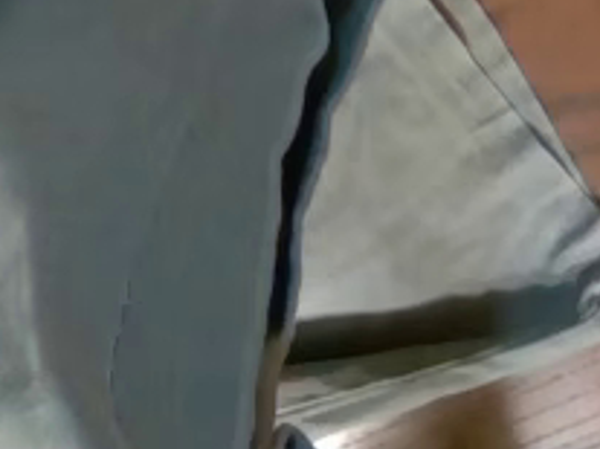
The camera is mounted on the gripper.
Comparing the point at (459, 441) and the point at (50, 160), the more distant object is the point at (459, 441).
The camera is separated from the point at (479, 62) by 13 in.
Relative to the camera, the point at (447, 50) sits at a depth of 13 in.
